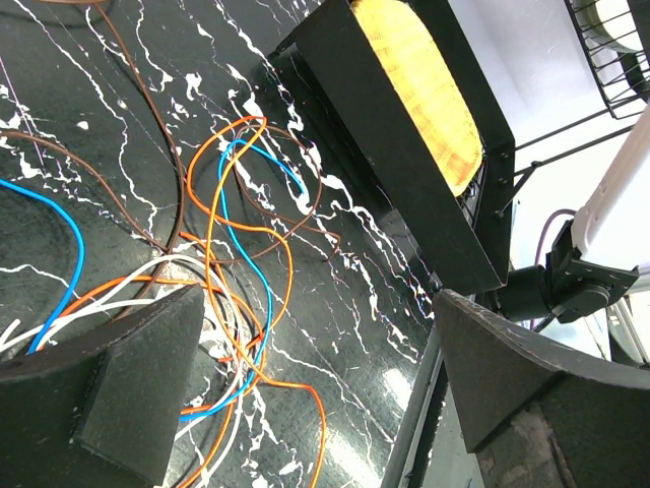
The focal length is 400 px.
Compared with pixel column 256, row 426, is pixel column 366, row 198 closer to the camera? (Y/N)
N
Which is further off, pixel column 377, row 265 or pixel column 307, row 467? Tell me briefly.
Pixel column 377, row 265, by depth.
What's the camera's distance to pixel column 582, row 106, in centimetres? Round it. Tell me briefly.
Estimated at 61 cm.
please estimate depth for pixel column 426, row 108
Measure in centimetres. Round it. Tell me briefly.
Somewhere near 42 cm.
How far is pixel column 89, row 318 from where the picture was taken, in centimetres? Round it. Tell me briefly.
17 cm, roughly.
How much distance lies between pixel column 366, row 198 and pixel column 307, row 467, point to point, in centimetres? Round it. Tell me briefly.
roughly 22 cm
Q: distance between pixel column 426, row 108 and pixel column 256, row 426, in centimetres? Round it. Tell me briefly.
The distance is about 35 cm.
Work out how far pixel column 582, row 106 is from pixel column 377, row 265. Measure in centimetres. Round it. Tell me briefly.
I get 50 cm.
